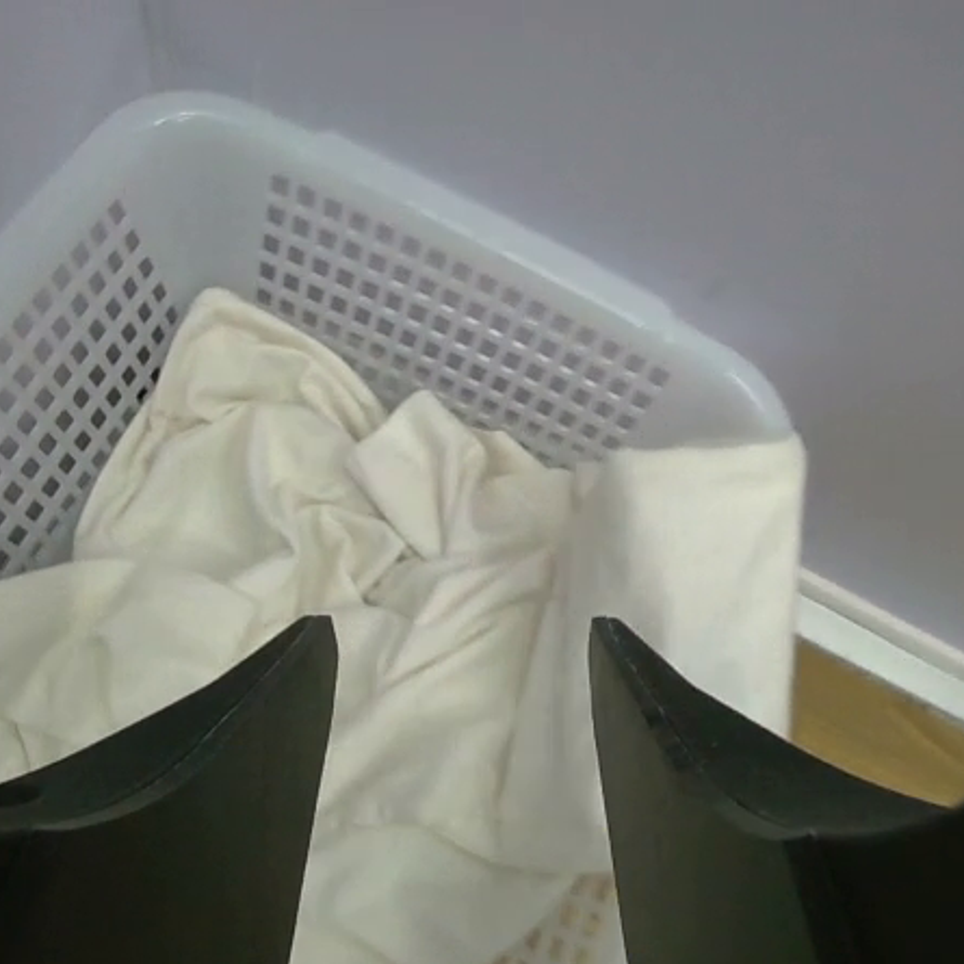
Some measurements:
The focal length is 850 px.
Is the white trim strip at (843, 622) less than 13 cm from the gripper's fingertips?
no
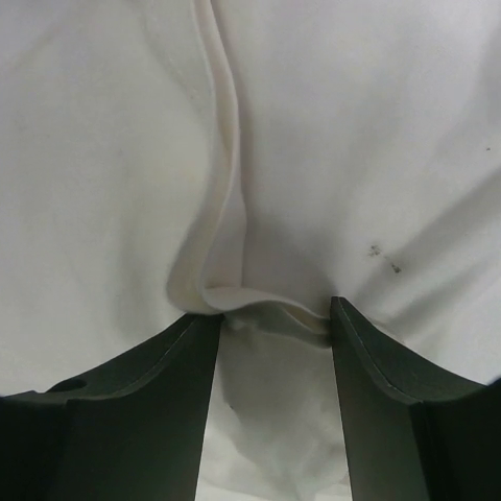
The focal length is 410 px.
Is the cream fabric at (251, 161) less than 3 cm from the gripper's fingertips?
no
